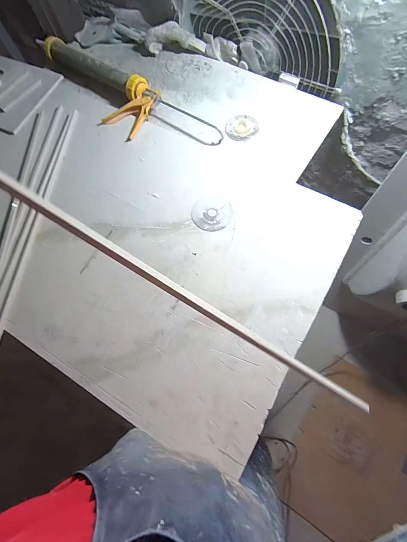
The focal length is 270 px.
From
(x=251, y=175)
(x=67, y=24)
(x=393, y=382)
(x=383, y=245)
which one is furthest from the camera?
(x=393, y=382)

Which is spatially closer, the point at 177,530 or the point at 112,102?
the point at 177,530

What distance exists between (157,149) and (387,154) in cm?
69.2

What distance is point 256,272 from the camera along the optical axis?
1.955 feet

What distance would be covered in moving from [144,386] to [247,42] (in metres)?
0.92

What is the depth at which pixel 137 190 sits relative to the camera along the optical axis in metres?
0.66

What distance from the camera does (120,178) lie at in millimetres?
676

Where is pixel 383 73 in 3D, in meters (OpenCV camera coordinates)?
(0.433, -0.475, 0.648)

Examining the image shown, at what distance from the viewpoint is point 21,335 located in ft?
1.89

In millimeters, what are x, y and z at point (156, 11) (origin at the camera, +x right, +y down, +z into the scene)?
(-148, -812, 842)

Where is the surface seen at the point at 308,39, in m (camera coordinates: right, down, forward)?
(0.261, -0.577, 0.670)

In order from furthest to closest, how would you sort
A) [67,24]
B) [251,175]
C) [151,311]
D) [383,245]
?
[67,24], [383,245], [251,175], [151,311]

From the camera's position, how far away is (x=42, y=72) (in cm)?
79.5

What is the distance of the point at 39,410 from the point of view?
0.88 meters

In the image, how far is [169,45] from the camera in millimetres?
837

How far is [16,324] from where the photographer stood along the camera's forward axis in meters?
0.59

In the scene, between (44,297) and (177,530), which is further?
(44,297)

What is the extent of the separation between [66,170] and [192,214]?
0.36m

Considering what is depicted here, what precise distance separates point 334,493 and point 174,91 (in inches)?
63.85

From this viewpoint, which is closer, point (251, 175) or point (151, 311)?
point (151, 311)

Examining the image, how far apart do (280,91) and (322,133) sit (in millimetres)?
190

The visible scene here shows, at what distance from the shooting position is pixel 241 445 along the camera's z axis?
1.601 ft

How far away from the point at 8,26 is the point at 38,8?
25.2 cm
